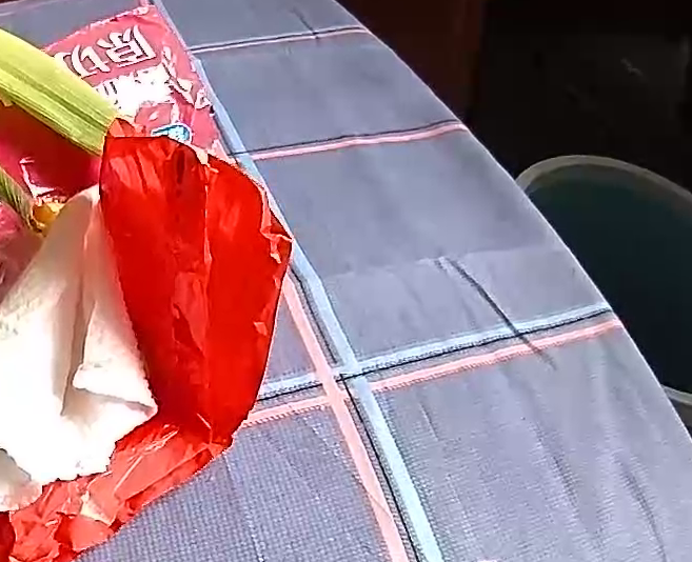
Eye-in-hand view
I want to know how far point (312, 350) is from the camera. No need to be exact. Answer in a sentence.
Answer:
In this image, the depth of point (312, 350) is roughly 0.28 meters.
How far would I have to move to get from point (493, 490) to point (348, 177) in a straight line? No need to be exact. Answer in a sentence.
Answer:
A string stretched from point (493, 490) to point (348, 177) would measure 0.20 meters.
Which one is farther, camera-wise: point (348, 177) or point (157, 259)? Answer in a sentence.
Answer:
Between point (348, 177) and point (157, 259), the more distant from the lens is point (348, 177).
distance camera point (571, 314)
No need to be exact. Tell me briefly.
Answer:
Looking through the camera, point (571, 314) is about 0.32 meters away.
Is the gap between the camera and point (578, 82) smaller than 2 meters? (yes/no)
Answer:
Yes.
Give me the range from the camera to point (493, 490). No need to be exact. Tell me briefly.
Answer:
The depth at point (493, 490) is 0.25 meters.
